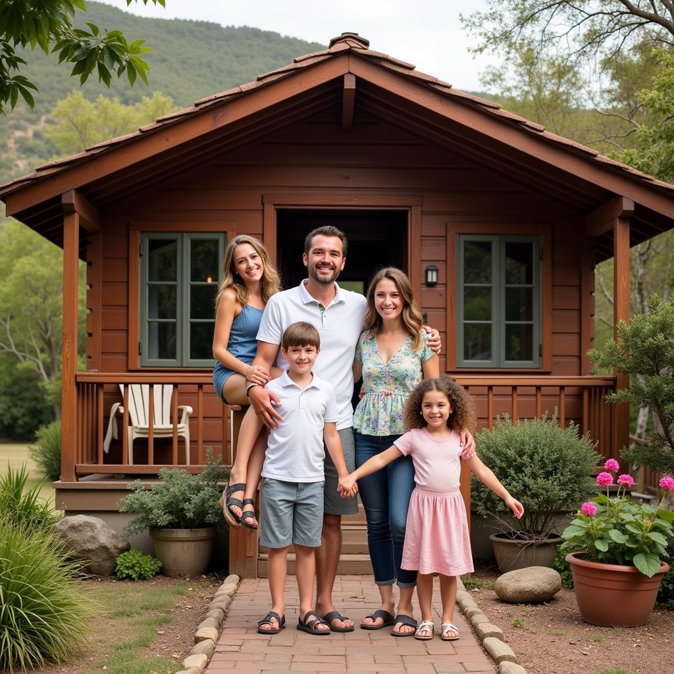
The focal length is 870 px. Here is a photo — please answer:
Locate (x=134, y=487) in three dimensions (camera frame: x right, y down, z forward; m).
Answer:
(-1.66, 1.24, 7.13)

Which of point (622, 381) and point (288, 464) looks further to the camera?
point (622, 381)

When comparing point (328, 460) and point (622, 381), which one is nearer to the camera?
point (328, 460)

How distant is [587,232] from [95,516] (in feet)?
17.7

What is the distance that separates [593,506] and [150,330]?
16.1 ft

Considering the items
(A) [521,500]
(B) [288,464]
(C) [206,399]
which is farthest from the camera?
(C) [206,399]

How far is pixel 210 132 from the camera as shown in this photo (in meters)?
7.99

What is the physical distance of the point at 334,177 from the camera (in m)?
8.66

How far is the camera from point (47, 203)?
779cm

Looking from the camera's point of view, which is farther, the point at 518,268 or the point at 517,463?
the point at 518,268

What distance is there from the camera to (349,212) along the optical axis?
30.8ft

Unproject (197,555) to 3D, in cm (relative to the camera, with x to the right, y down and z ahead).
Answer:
(-110, 173, 685)

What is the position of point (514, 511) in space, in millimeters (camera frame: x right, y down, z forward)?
(935, 918, 4578)

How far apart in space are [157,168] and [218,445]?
9.05ft

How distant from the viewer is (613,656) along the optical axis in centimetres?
481

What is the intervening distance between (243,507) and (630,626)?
8.59ft

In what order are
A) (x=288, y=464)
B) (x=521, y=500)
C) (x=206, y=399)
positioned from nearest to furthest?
(x=288, y=464), (x=521, y=500), (x=206, y=399)

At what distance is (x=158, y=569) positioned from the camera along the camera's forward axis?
6.93 m

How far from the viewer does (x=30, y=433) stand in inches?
1577

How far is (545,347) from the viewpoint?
869 centimetres

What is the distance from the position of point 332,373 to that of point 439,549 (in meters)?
1.07

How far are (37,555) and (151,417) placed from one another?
2.91 m

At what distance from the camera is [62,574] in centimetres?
493
